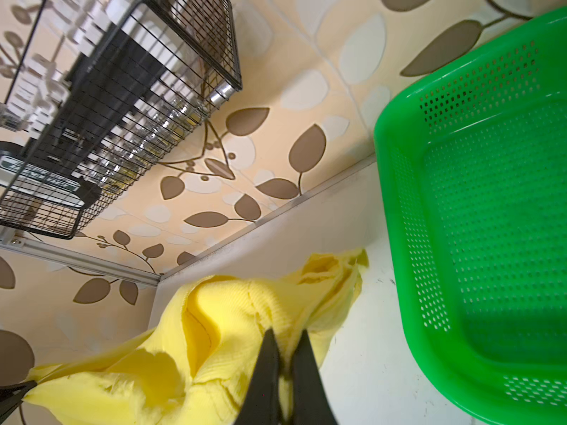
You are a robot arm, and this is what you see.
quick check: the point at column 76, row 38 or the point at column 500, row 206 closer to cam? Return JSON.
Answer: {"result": "point at column 76, row 38"}
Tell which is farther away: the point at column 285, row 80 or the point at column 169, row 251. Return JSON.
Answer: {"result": "point at column 169, row 251"}
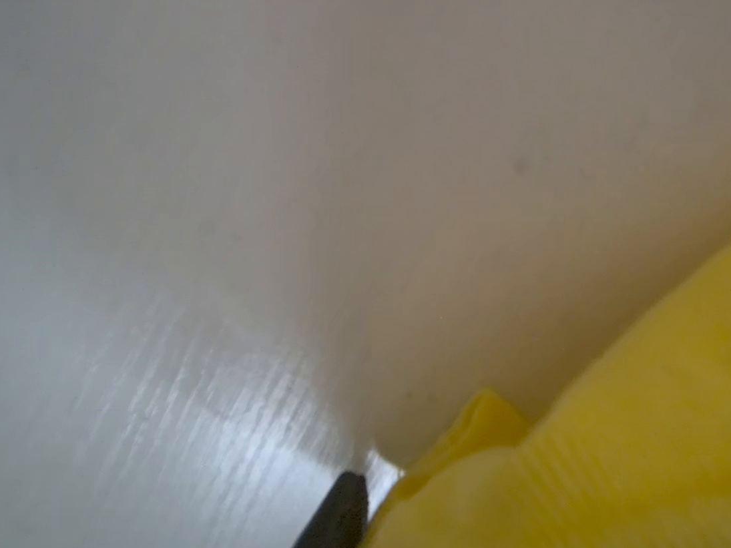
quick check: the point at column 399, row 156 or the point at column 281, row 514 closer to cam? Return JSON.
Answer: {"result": "point at column 399, row 156"}
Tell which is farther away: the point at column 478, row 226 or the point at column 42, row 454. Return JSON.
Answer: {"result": "point at column 42, row 454"}
